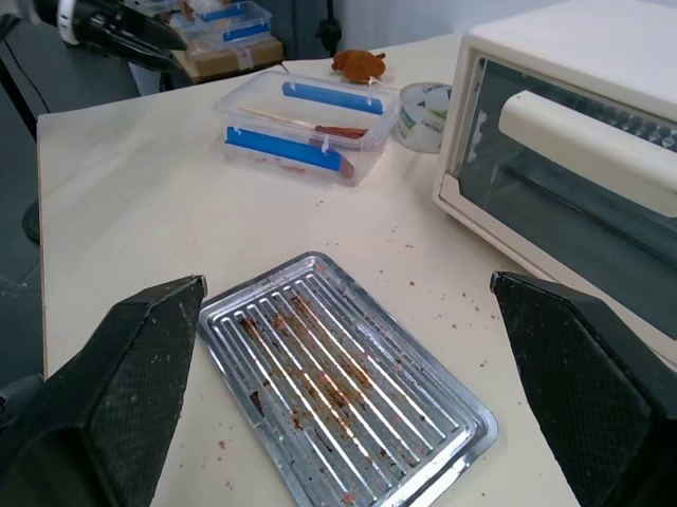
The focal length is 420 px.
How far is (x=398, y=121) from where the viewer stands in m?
0.556

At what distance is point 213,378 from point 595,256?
307 millimetres

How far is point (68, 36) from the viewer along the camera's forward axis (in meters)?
0.424

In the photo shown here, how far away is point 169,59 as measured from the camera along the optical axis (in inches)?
17.99

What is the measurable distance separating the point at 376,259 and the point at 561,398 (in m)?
0.334

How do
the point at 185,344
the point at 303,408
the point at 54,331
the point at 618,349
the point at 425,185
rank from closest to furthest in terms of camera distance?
1. the point at 618,349
2. the point at 185,344
3. the point at 303,408
4. the point at 54,331
5. the point at 425,185

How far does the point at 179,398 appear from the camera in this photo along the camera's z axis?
0.275ft

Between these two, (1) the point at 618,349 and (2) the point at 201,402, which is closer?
(1) the point at 618,349

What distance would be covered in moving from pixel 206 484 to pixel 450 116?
1.139 feet

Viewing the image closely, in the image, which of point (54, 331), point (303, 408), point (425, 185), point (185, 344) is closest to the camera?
point (185, 344)

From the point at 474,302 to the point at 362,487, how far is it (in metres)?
0.183

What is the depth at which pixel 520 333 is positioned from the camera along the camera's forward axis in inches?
3.54

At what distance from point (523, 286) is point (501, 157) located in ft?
1.003

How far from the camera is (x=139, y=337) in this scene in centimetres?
6.9

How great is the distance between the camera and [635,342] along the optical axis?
6.6cm

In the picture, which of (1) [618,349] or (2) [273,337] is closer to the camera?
(1) [618,349]

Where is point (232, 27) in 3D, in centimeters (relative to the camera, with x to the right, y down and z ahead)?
(-33.2, -74.7, 138.5)

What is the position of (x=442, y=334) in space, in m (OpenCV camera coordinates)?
(0.091, 0.067, 0.344)

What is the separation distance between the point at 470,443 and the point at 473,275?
0.162 m

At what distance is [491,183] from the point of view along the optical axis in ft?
1.246

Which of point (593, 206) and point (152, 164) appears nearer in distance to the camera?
point (593, 206)

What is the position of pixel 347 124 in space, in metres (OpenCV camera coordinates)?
(0.020, -0.173, 0.564)

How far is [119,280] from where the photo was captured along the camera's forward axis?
15.27 inches
